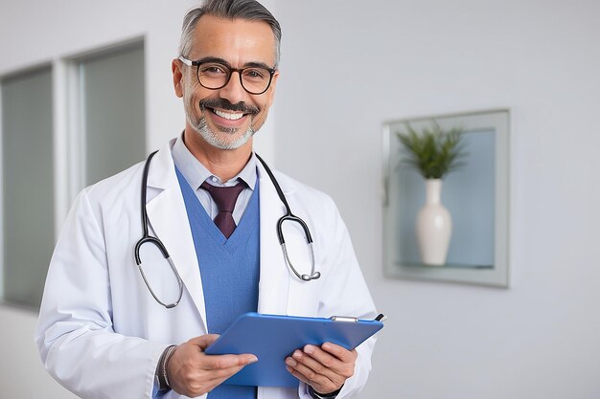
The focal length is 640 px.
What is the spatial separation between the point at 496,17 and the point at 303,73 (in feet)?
3.02

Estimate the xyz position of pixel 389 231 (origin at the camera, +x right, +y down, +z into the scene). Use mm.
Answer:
(350, 124, 2498)

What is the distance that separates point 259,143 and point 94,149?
45.6 inches

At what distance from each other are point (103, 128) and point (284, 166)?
3.87 ft

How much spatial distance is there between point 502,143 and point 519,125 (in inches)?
3.0

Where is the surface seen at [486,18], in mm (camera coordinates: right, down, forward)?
(649, -630, 2223)

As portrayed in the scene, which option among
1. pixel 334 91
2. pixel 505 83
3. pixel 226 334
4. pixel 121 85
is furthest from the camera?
pixel 121 85

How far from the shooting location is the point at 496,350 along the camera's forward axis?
222 cm

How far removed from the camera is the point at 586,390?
2014 mm

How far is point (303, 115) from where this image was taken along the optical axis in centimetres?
283

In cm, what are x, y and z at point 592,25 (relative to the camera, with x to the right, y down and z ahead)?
(91, -54, 199)

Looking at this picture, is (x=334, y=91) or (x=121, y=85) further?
(x=121, y=85)

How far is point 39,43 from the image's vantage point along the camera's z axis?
369 cm

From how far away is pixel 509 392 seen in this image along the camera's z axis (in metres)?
2.19

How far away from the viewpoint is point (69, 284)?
1333 mm

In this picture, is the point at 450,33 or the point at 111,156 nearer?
the point at 450,33

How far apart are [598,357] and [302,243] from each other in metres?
1.10

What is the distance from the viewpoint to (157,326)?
1.36 metres

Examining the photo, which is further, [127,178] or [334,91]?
[334,91]

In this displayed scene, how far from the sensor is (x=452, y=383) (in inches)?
91.7

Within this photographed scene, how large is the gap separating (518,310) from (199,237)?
1.26 metres

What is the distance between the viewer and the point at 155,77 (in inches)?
116

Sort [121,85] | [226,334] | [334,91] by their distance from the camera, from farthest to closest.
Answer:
1. [121,85]
2. [334,91]
3. [226,334]
